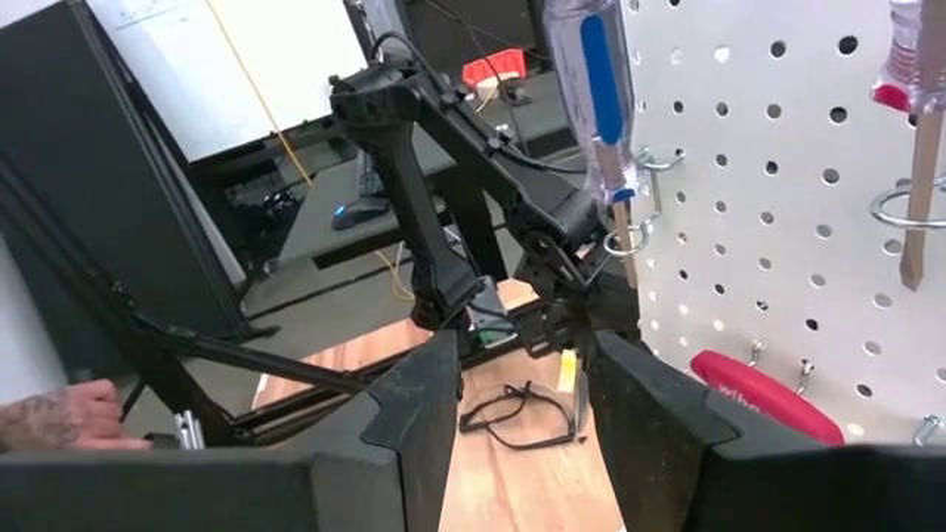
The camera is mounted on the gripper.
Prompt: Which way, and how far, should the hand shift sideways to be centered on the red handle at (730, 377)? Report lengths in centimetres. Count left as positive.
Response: -12.8

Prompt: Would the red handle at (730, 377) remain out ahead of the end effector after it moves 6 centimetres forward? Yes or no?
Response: Yes

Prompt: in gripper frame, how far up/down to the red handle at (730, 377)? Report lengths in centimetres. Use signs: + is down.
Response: 9.5

